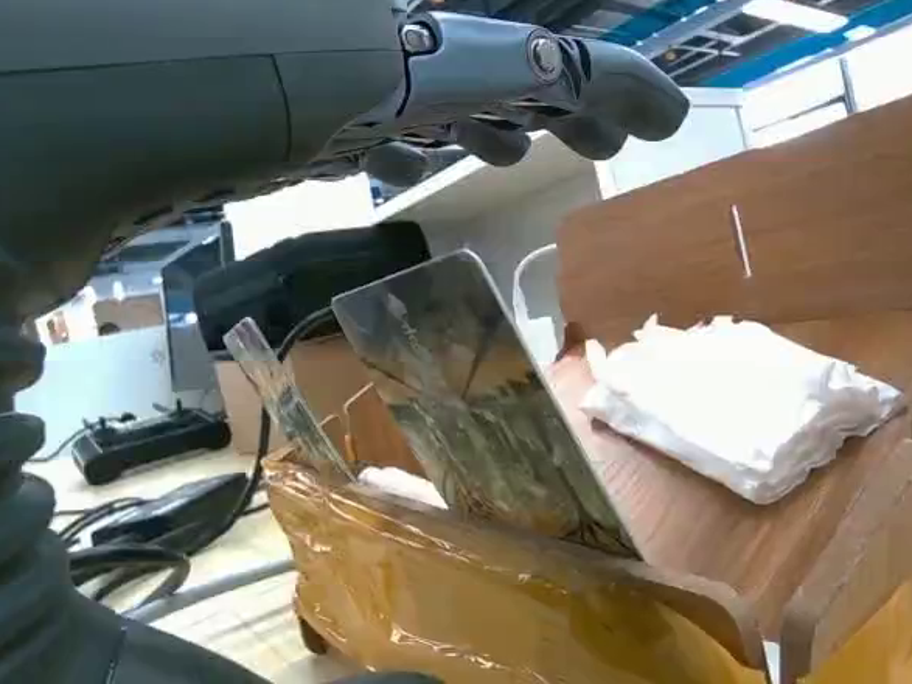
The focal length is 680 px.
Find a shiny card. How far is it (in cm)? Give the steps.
Pixel: (480, 395)
Edge pixels: (400, 273), (540, 533)
Size in pixels = sqrt((540 - 400)^2 + (533 - 273)^2) = 295 px
Real size: about 4.7 cm
Distance = focal length * real size / size in pixels = 680 * 4.7 / 295 = 10.8 cm
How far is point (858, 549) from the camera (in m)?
0.071
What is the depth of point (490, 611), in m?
0.121
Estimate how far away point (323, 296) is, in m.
0.790
